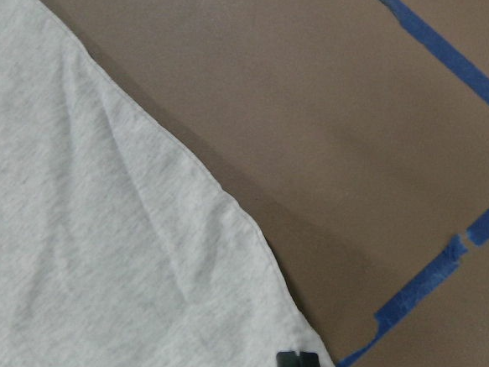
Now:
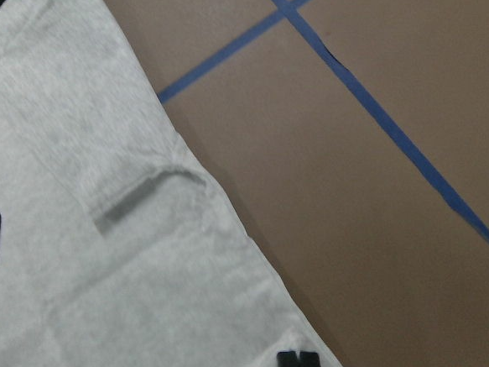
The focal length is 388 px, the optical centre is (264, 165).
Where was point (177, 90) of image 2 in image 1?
out of view
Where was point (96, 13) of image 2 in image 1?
out of view
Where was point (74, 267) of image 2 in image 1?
out of view
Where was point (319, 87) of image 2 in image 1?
out of view
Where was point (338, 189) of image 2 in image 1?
out of view
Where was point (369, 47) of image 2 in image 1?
out of view
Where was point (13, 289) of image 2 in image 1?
out of view
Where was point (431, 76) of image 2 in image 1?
out of view
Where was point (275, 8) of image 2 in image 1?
out of view
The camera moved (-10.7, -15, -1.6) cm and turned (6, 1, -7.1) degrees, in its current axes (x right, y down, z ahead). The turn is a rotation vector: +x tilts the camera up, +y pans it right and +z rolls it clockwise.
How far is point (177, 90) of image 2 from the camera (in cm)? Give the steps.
Match in image 1: out of view, so can't triangulate
Depth by eye: about 30.4 cm
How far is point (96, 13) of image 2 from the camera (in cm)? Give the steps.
Match in image 1: out of view, so can't triangulate
Depth by eye: about 32.6 cm
